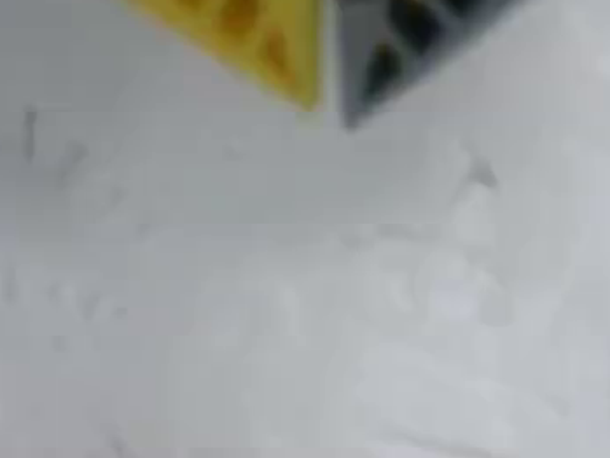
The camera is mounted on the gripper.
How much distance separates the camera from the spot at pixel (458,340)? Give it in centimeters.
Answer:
about 13.2 centimeters
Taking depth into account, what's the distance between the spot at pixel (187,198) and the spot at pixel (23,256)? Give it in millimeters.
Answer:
about 29 millimeters
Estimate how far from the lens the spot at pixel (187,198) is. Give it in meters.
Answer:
about 0.136 meters
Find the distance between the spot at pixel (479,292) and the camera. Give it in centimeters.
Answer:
about 13.3 centimeters
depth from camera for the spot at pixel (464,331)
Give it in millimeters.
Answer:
about 132 millimeters
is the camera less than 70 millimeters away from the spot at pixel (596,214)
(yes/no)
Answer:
no
